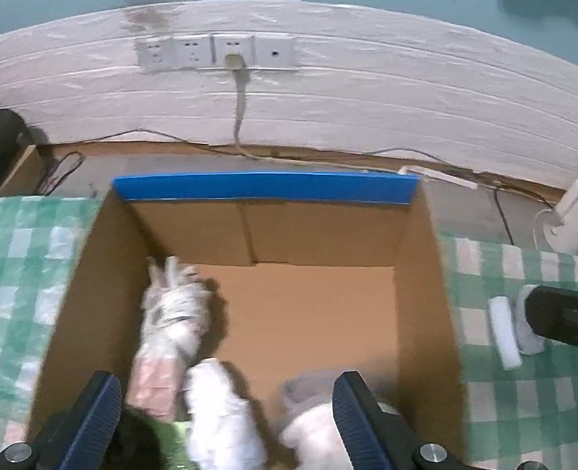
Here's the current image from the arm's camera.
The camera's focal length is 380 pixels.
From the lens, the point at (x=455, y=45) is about 26.1 inches away.
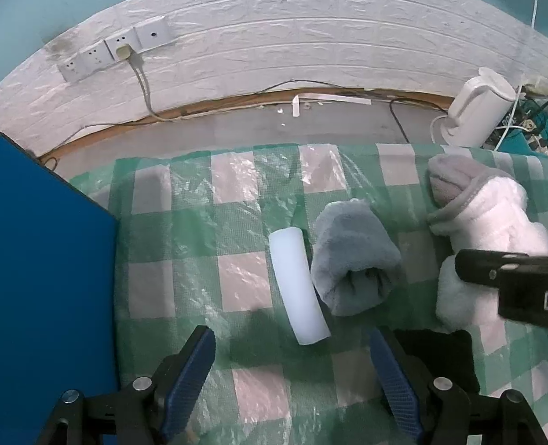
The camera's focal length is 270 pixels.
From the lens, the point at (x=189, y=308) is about 5.9 inches away.
